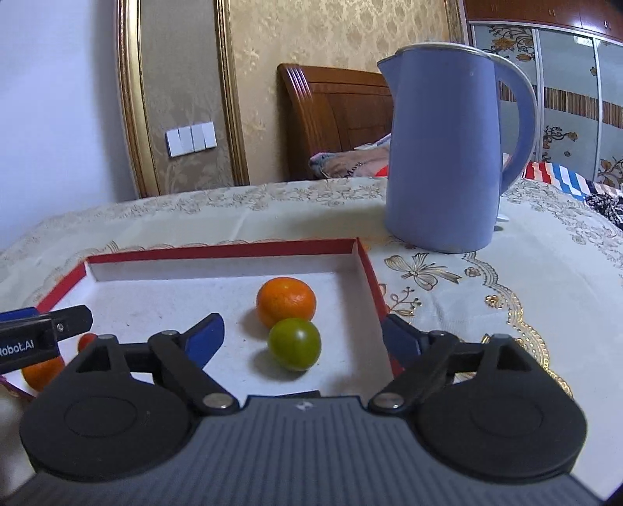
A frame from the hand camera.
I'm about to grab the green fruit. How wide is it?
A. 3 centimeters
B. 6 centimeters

A

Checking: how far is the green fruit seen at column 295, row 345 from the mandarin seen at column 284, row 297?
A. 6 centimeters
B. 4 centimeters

B

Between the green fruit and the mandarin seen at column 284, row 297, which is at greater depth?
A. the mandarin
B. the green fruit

A

